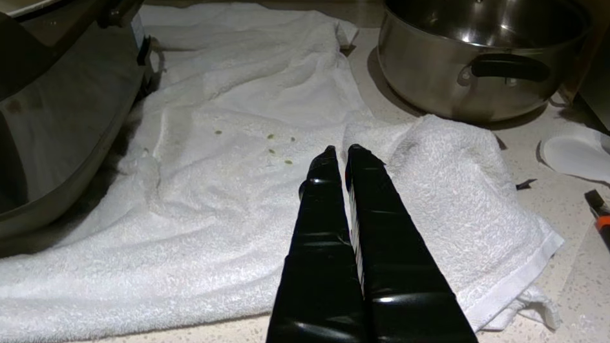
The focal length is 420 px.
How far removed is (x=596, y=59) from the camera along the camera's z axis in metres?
0.50

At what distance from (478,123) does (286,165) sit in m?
0.24

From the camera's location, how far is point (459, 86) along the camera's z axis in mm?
468

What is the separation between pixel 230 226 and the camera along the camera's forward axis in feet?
1.25

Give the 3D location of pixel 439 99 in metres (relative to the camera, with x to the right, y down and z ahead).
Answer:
(0.162, -0.085, 0.492)

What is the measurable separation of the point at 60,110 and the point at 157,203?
115mm

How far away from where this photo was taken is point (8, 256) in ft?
1.15

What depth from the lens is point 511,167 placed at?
459 mm

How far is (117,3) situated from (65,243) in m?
0.23

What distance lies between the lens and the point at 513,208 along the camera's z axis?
348mm

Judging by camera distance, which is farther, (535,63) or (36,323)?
(535,63)

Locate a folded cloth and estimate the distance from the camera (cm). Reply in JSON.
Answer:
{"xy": [468, 203], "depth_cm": 34.1}

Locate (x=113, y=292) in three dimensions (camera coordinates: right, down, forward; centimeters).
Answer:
(-15.0, 9.6, 33.2)

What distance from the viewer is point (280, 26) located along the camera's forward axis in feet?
2.15

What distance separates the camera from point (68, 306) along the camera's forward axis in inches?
12.68

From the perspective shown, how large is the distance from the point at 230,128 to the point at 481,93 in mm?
288

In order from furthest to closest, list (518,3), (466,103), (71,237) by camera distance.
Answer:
(518,3)
(466,103)
(71,237)

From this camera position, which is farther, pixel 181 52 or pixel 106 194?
pixel 181 52
